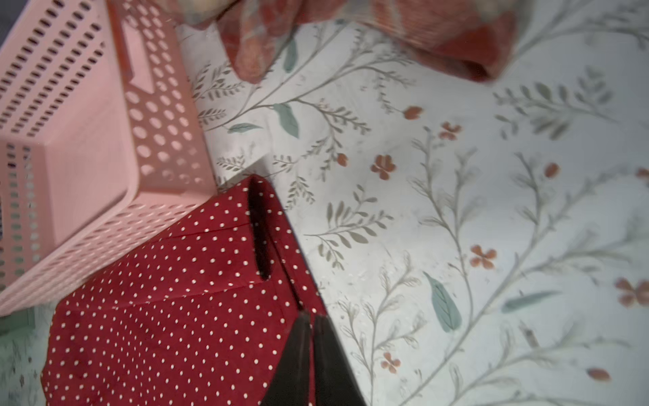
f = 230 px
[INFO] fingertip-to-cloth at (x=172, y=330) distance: 23.1 centimetres
